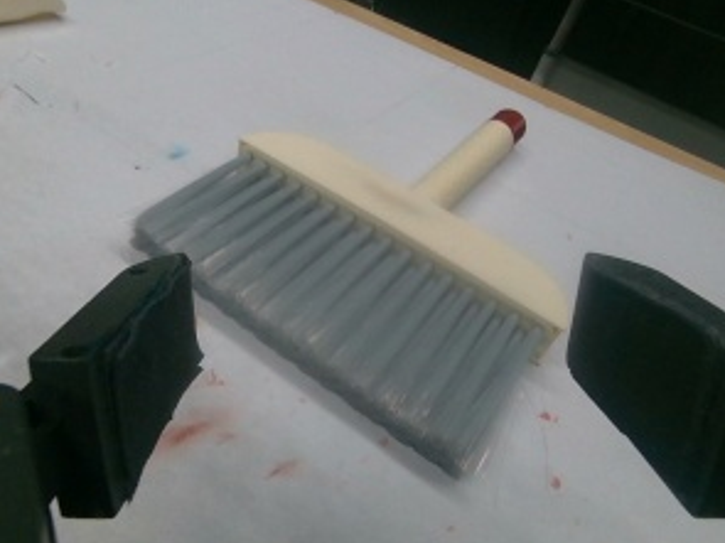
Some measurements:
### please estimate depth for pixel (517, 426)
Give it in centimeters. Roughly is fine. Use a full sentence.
Measured from the camera, pixel (517, 426) is 19 centimeters away.

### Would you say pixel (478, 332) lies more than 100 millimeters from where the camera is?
yes

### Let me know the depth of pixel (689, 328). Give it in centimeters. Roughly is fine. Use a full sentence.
The depth of pixel (689, 328) is 7 centimeters.

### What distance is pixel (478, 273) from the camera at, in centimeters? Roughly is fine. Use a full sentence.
Pixel (478, 273) has a depth from the camera of 21 centimeters.

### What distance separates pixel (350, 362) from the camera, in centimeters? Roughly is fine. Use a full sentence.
Measured from the camera, pixel (350, 362) is 18 centimeters away.

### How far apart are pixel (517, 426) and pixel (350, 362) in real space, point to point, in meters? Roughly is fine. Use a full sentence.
Taking depth into account, pixel (517, 426) and pixel (350, 362) are 0.07 meters apart.

